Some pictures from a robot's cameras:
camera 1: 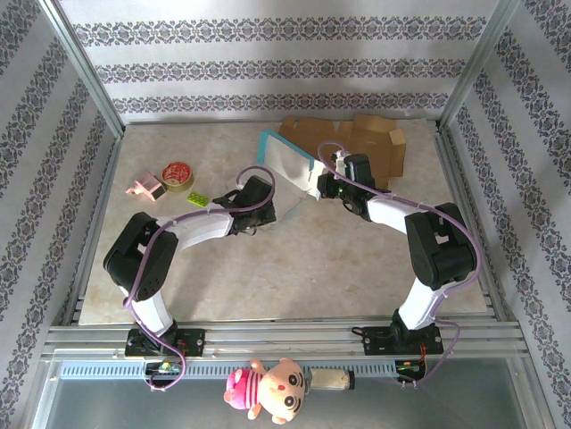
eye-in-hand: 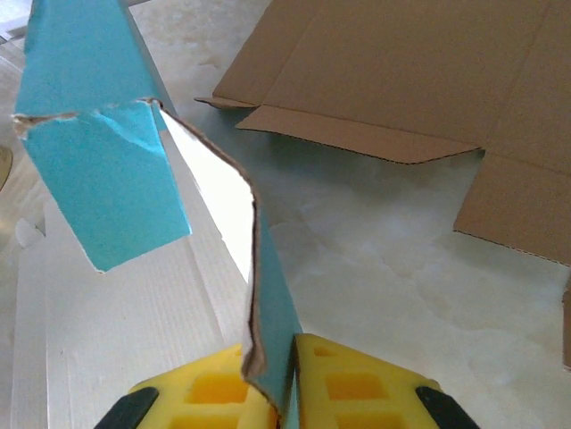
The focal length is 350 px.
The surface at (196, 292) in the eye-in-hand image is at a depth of 218 millimeters.
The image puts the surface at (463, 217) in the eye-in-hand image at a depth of 151 millimeters.
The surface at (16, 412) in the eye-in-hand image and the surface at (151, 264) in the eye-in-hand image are 138 millimeters apart.
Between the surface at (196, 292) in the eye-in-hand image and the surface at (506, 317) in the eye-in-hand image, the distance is 165 millimeters.
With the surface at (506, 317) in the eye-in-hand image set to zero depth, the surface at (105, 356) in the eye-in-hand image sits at 79 millimeters.
